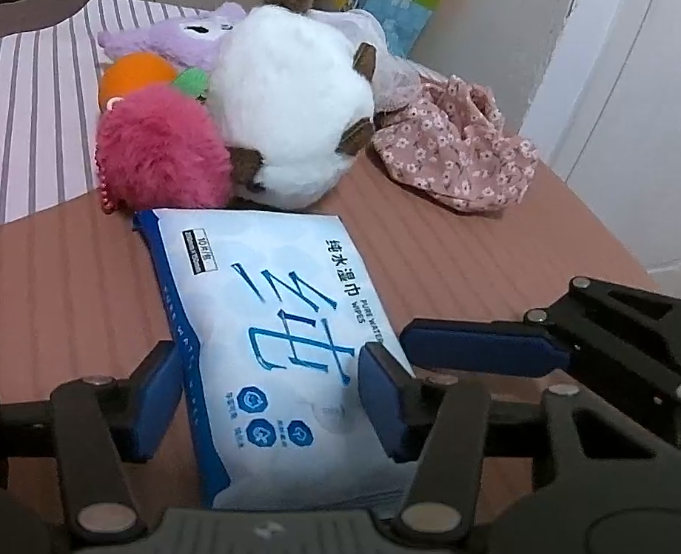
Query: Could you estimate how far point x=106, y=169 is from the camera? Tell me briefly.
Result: The distance between the lens and point x=106, y=169 is 7.3 in.
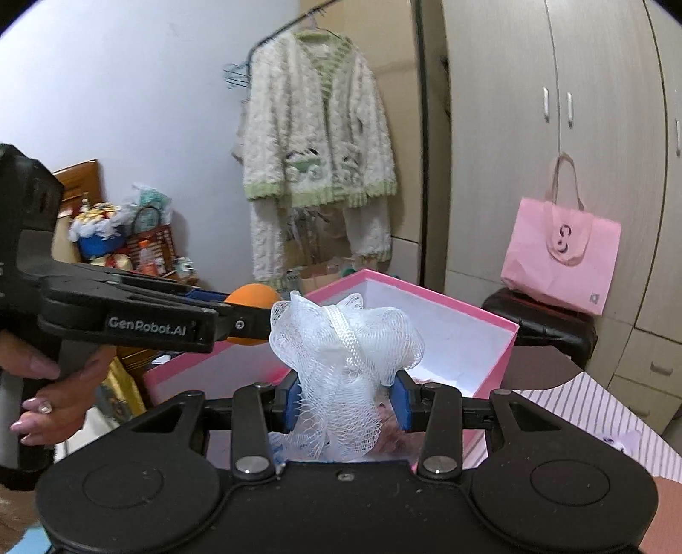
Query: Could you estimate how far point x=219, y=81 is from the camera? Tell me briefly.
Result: The distance between the lens and point x=219, y=81 is 45.3 in.
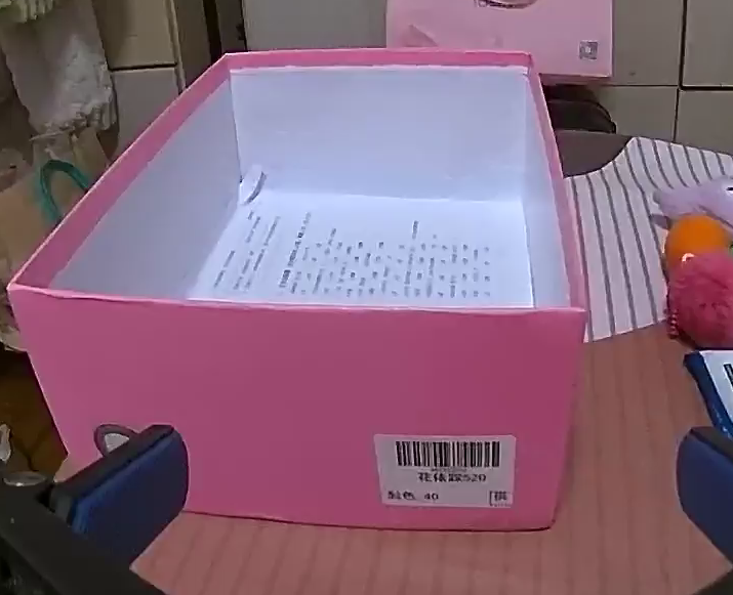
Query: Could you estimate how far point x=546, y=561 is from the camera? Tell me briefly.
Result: The distance between the lens and point x=546, y=561 is 10.9 in.
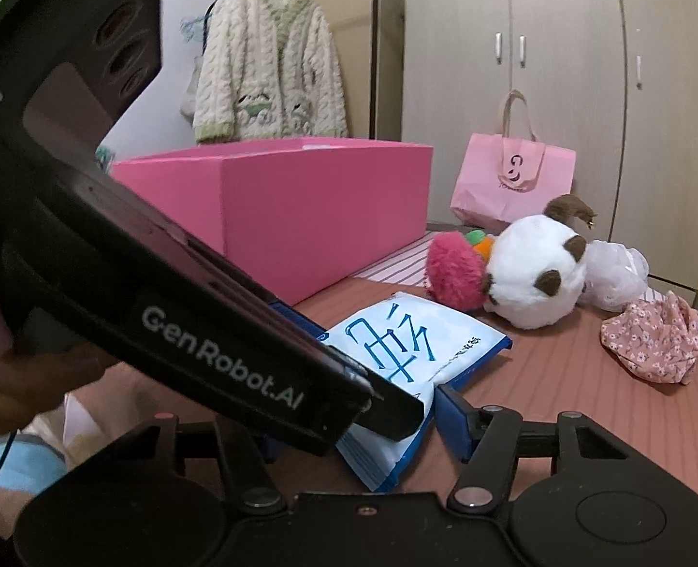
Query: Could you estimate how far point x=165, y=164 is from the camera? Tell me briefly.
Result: The distance between the lens and point x=165, y=164 is 8.4 in.
